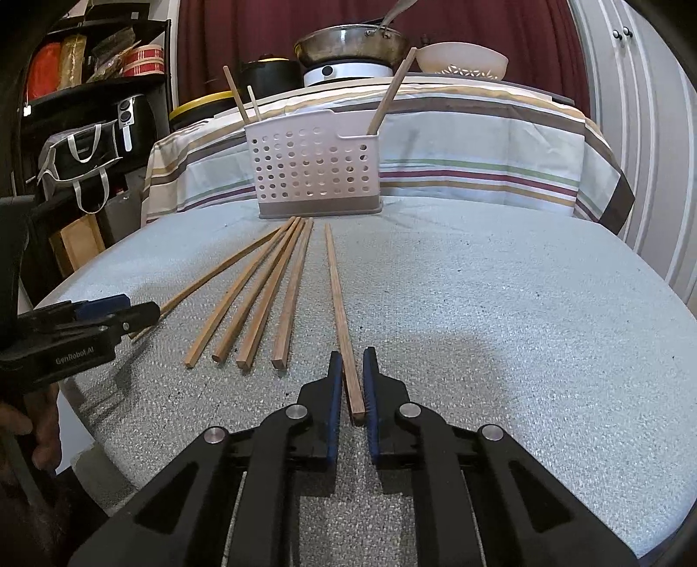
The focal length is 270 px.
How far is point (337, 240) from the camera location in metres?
0.273

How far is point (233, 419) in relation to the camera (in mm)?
109

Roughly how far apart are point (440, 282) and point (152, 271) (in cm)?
32.4

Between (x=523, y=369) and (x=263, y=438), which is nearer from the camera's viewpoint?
(x=263, y=438)

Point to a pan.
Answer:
[348, 44]

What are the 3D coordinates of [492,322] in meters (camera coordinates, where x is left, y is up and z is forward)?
(-0.088, -0.017, 0.150)

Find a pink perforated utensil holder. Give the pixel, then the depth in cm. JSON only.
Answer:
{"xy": [316, 168], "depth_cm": 32.6}

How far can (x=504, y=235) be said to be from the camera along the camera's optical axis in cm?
26.3

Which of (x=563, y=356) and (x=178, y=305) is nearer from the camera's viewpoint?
(x=563, y=356)

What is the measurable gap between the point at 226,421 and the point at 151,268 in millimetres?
274

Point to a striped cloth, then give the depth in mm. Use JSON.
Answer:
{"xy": [478, 144], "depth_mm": 406}

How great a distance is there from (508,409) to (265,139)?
1.290ft

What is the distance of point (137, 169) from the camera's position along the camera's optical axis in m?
0.768

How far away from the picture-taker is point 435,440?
6.4 cm

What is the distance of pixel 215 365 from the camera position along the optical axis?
13.9cm

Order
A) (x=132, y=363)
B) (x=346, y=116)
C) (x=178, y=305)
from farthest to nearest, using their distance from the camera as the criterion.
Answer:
(x=346, y=116) > (x=178, y=305) > (x=132, y=363)

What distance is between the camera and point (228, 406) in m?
0.115

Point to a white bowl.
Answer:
(462, 58)

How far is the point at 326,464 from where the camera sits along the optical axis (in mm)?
65

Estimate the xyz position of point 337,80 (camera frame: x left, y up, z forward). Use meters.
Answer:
(0.033, 0.528, 0.507)

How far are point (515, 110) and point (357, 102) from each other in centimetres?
30.9
